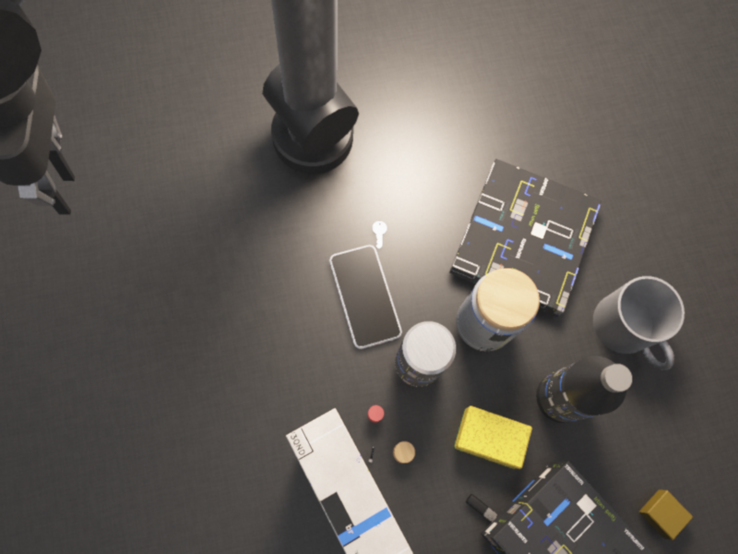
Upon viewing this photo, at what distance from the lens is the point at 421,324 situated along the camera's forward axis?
2.689 ft

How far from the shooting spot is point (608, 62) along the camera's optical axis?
3.559ft

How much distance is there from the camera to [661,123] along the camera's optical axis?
41.59 inches

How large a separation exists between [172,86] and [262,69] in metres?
0.143

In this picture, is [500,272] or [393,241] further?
[393,241]

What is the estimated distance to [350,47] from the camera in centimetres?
107.0

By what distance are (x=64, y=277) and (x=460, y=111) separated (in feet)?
2.114

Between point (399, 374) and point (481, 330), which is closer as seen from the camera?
point (481, 330)

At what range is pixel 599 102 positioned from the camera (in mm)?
1062

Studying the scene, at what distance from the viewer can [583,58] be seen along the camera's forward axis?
1085 mm

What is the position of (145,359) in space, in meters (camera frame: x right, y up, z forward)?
(-0.309, -0.114, 0.912)

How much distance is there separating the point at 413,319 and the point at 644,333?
13.10 inches

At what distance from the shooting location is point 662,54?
43.06 inches

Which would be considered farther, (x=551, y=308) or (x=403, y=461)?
(x=551, y=308)

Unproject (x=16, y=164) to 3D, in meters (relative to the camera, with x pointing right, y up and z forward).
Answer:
(-0.310, 0.098, 0.580)

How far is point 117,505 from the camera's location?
0.856 metres

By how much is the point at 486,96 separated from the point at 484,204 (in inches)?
7.97
